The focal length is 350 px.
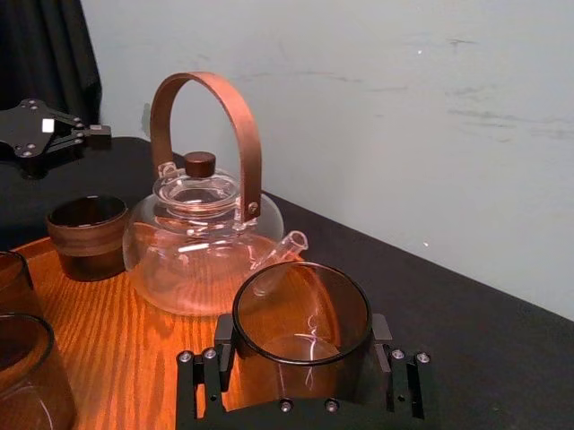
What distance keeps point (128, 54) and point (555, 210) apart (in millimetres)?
819

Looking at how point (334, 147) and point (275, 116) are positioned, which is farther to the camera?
point (275, 116)

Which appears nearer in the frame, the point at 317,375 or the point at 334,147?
the point at 317,375

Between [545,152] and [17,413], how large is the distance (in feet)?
1.334

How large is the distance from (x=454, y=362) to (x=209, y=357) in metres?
0.206

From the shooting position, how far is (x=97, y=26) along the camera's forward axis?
2.716 ft

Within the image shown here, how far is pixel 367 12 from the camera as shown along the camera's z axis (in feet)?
1.231

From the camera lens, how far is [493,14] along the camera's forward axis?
300mm

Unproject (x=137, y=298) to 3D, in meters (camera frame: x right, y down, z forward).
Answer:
(-0.135, 0.070, 0.315)

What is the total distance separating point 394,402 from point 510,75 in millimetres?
299

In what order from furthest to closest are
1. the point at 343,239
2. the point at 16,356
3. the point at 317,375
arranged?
the point at 343,239, the point at 16,356, the point at 317,375

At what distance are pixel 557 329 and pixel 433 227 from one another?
144 mm

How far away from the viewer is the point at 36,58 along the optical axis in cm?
83.3

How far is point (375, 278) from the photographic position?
0.365 m

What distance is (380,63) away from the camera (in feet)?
1.250

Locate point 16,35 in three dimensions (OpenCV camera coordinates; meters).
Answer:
(-0.635, -0.432, 0.818)

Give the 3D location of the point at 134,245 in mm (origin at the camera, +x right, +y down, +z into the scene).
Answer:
(-127, 21, 289)

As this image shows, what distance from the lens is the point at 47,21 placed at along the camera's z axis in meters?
0.818

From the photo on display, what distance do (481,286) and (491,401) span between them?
14.4 centimetres

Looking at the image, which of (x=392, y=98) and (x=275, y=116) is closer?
(x=392, y=98)

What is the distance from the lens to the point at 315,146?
477 mm

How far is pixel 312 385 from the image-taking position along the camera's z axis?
0.506 feet

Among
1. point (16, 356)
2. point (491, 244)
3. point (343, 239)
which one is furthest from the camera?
point (343, 239)
